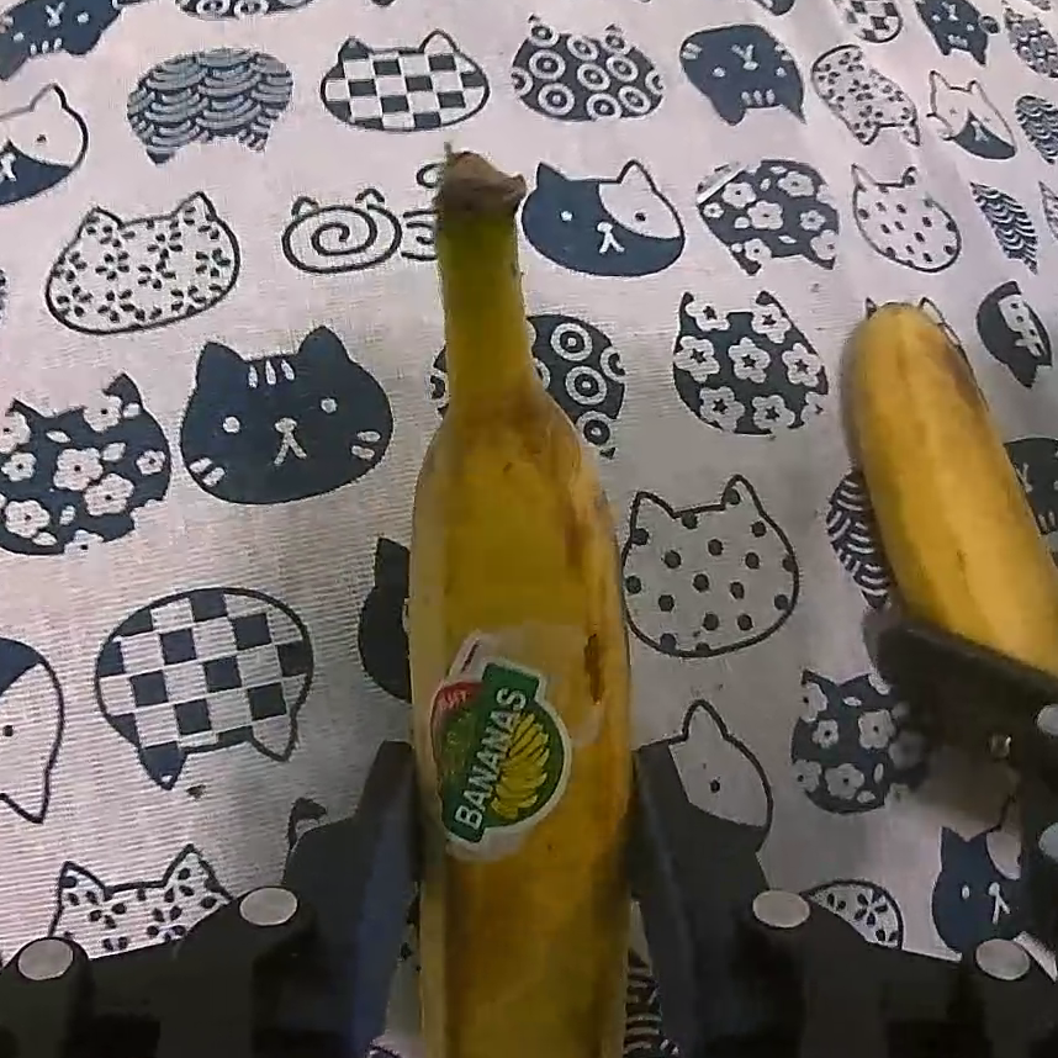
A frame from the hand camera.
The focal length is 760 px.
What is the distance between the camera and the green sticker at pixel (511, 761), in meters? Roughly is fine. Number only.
0.10
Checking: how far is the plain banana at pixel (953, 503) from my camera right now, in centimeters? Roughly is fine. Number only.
14
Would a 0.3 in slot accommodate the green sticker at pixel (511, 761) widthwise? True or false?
false
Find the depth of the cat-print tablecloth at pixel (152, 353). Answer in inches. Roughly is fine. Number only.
5
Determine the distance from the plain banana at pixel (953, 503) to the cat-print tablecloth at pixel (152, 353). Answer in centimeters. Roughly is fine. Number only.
16
